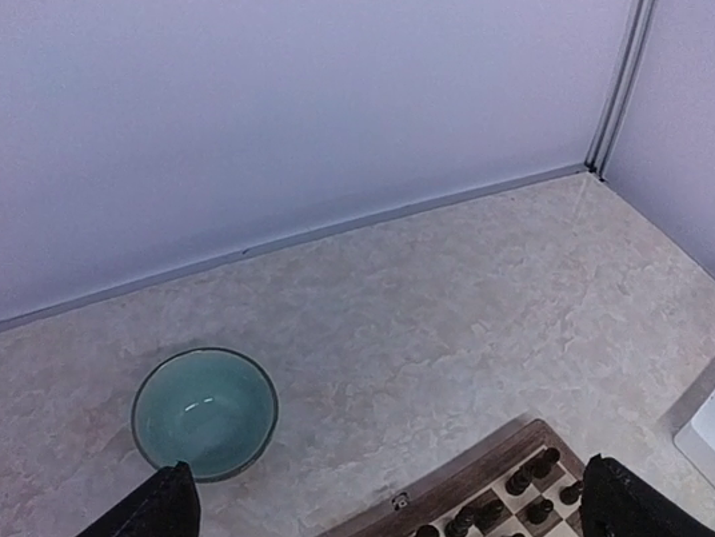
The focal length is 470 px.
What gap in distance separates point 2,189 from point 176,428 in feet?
1.033

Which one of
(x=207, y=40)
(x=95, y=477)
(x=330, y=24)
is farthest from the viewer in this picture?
(x=330, y=24)

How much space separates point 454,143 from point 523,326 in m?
0.283

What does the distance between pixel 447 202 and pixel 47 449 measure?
602 millimetres

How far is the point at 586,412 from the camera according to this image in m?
0.413

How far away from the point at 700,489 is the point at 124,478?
53.9 cm

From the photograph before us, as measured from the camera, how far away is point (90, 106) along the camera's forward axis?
39.8 centimetres

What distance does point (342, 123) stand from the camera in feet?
1.781

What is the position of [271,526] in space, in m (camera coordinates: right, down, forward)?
(-0.071, 0.206, 0.335)

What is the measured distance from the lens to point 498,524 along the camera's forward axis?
1.038 feet

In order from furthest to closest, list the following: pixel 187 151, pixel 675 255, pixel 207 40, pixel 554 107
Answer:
pixel 554 107, pixel 675 255, pixel 187 151, pixel 207 40

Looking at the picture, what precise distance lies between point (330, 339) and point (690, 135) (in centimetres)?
63.8

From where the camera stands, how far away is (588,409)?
416 mm

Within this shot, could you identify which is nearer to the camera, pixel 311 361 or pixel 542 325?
pixel 311 361

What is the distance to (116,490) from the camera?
343 mm

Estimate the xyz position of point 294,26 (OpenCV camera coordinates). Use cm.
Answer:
(-6.7, -24.7, 43.8)

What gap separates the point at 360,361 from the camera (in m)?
0.458

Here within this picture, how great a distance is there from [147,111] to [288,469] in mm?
367

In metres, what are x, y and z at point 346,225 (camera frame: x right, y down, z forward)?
(-0.015, -0.058, 0.633)

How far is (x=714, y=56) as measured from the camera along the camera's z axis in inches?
20.12

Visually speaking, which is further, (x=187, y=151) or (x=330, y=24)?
(x=187, y=151)

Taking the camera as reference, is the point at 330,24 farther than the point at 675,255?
No

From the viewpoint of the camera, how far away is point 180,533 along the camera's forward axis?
8.7 centimetres
